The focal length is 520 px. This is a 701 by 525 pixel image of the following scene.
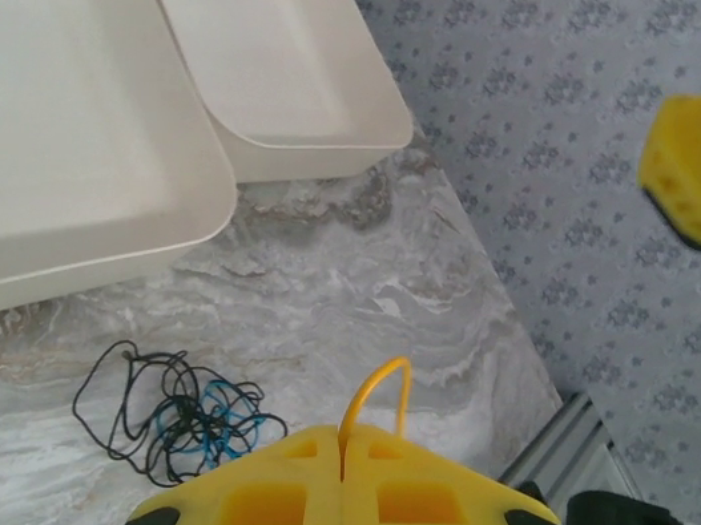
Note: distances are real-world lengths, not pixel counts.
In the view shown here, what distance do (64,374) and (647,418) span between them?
2.216ft

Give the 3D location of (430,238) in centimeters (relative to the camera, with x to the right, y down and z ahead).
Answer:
(9.4, -2.8, 62.1)

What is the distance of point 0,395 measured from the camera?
11.07 inches

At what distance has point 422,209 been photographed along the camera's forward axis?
636 millimetres

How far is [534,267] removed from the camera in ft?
2.398

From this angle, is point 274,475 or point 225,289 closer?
point 274,475

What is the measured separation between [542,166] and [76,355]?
0.598 metres

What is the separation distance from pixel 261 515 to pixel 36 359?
11.28 inches

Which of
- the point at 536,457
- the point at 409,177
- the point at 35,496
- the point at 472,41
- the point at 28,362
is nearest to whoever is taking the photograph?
the point at 35,496

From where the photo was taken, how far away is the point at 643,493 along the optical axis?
27.35 inches

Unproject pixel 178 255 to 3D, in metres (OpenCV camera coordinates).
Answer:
(-0.110, -0.004, 0.330)

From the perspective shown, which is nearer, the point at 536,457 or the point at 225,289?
the point at 225,289

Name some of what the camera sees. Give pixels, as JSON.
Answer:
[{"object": "yellow cable", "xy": [374, 378]}]

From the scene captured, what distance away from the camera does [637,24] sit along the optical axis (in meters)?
0.596

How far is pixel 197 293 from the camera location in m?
0.388

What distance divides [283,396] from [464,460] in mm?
210

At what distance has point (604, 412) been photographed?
70.6 cm

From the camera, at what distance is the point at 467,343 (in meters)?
0.585
